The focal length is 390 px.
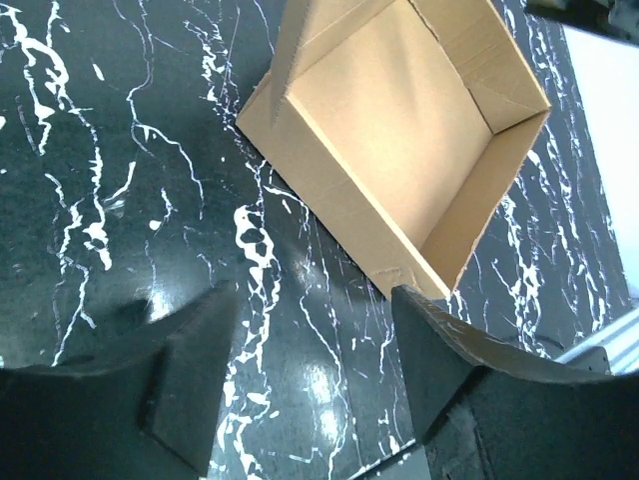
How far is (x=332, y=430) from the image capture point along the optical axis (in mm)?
273

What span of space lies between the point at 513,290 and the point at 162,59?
0.388 m

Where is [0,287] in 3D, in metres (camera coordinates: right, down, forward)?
(-0.156, 0.021, 0.188)

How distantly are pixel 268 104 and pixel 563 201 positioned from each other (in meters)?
0.440

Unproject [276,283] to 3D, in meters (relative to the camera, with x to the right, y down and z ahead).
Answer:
(-0.031, 0.027, 0.267)

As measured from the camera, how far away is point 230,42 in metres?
0.277

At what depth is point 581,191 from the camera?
0.534 metres

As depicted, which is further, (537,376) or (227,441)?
(227,441)

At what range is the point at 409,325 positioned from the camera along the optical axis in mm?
124

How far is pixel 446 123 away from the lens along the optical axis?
1.288 ft

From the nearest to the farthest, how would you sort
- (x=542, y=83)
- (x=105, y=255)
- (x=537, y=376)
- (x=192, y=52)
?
(x=537, y=376), (x=105, y=255), (x=192, y=52), (x=542, y=83)

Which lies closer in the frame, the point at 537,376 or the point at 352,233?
the point at 537,376

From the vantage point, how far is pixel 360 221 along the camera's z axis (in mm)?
262

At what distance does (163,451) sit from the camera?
8.1cm

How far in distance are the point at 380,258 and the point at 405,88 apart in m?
0.184

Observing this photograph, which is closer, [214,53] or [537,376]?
[537,376]

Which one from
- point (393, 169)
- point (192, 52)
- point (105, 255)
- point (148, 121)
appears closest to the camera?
point (105, 255)

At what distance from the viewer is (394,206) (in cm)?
33.5

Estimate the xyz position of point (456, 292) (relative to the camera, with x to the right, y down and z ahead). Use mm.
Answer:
(127, 46, 364)

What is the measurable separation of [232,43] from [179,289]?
17.8 centimetres

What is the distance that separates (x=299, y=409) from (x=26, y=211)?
0.198m

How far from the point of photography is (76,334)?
0.201 metres

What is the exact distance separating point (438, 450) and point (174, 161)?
216 millimetres
